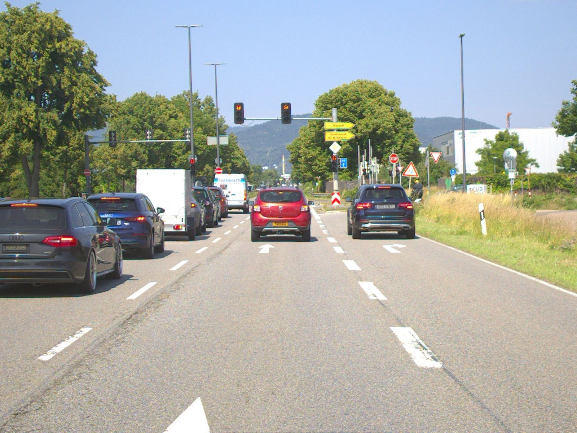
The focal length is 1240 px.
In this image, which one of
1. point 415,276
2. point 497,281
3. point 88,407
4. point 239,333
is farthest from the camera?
point 415,276

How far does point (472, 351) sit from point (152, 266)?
13143 mm

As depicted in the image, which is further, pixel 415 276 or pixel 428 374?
pixel 415 276

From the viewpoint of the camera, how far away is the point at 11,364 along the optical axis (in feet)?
35.4

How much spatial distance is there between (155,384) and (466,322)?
5.45 meters

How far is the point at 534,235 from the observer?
34.5m

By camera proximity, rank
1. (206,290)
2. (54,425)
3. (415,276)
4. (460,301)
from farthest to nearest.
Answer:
(415,276) → (206,290) → (460,301) → (54,425)

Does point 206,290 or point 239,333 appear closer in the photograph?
point 239,333

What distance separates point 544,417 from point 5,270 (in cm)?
1027

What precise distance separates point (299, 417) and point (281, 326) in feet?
17.6

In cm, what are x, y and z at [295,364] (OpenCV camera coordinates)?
(6, 128, 1079)

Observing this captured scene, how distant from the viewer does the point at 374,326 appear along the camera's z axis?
1376 cm

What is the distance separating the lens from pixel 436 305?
16.2 meters

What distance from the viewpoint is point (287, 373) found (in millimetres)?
10301

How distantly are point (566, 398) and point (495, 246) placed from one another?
68.8 ft

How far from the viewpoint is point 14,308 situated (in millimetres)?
15856

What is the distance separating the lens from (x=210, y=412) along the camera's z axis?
8.55 m

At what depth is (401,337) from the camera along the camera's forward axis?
12.5 m

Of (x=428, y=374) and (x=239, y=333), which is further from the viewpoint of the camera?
(x=239, y=333)

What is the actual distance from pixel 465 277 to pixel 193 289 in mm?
5010

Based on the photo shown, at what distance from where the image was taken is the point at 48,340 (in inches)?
499

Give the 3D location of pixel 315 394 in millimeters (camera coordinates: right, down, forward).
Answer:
(199, 1325, 9284)

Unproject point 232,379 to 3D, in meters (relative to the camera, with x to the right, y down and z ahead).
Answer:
(-0.46, 1.31, 10.03)
